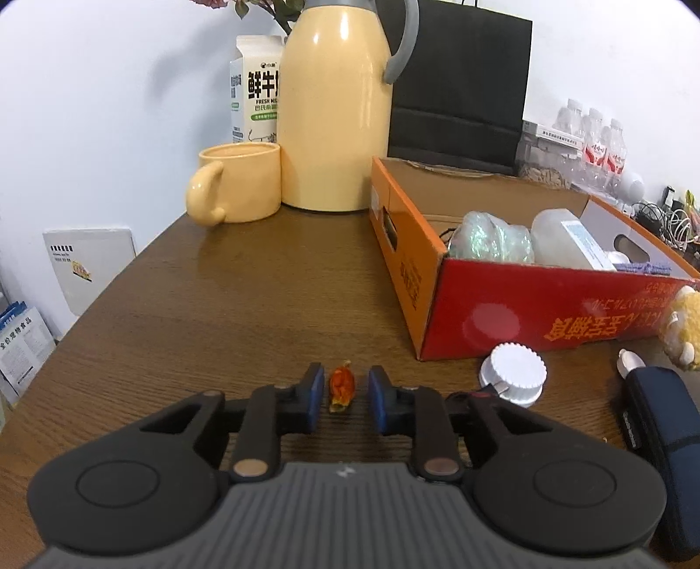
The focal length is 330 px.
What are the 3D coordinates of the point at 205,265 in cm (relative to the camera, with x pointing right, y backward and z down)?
(-12.6, -27.0, -2.4)

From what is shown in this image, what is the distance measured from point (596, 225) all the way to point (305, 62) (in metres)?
0.428

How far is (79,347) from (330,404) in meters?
0.185

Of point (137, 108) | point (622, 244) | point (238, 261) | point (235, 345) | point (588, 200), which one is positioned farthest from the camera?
point (137, 108)

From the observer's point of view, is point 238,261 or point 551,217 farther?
point 238,261

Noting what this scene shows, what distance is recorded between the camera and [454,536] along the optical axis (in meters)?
0.040

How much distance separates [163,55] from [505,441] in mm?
782

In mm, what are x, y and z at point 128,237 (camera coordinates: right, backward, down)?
(-565, -699, -142)

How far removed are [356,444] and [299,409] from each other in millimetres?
62

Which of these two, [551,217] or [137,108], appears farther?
[137,108]

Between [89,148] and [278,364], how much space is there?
0.819 meters

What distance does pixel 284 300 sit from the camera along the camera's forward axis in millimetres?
235

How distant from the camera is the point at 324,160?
0.344 meters

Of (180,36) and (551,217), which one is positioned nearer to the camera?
(551,217)

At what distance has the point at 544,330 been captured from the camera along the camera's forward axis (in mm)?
182

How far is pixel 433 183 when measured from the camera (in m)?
0.352

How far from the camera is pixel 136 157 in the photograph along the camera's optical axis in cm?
58.9

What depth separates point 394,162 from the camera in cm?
33.6

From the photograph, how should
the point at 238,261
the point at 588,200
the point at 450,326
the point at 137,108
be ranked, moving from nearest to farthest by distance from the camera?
the point at 450,326
the point at 238,261
the point at 588,200
the point at 137,108

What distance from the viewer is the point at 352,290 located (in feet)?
0.818

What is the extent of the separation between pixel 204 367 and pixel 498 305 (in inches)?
6.77

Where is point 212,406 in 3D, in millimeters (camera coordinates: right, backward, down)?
(-39, -85, 33)

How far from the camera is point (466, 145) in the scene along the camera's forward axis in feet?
1.496
